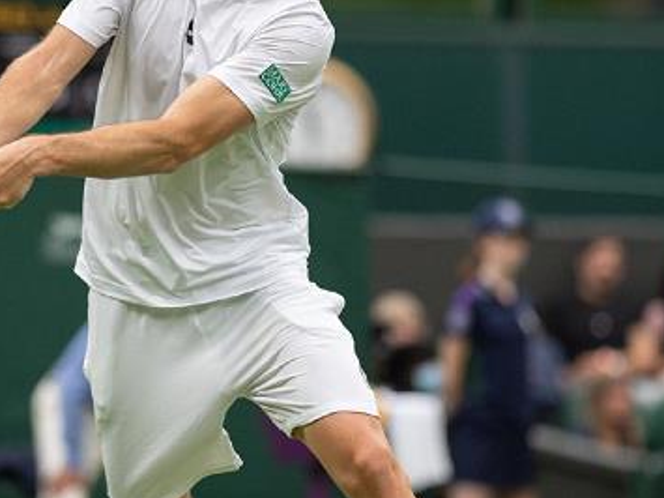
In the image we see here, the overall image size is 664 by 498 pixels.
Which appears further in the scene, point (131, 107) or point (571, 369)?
point (571, 369)

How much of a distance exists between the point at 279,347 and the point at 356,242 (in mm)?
8345

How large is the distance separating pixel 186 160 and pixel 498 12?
1476 cm

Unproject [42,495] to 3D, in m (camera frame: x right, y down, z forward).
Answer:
(-1.37, 1.16, 14.18)

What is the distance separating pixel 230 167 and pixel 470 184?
1258 cm

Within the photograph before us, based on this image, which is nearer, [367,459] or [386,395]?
[367,459]

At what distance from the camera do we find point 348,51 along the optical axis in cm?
2100

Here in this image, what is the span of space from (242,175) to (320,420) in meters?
0.64

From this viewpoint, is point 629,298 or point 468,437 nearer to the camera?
point 468,437

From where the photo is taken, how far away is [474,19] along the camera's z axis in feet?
70.2

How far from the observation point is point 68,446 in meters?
14.1

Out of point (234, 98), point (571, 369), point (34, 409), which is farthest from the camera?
point (571, 369)

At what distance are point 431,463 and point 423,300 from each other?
3469mm

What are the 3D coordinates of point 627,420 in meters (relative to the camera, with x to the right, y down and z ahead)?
(1.66, 0.96, 16.96)

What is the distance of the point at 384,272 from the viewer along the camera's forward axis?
18.8 m

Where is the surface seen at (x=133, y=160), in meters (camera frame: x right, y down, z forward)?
(-0.44, -0.20, 6.73)

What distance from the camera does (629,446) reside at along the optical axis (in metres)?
16.9

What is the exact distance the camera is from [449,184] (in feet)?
65.5

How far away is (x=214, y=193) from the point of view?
7.20m

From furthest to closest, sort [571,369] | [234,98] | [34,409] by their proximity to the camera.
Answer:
[571,369]
[34,409]
[234,98]

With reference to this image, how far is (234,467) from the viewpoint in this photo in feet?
24.3

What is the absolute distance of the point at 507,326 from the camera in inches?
598

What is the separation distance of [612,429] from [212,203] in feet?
32.8
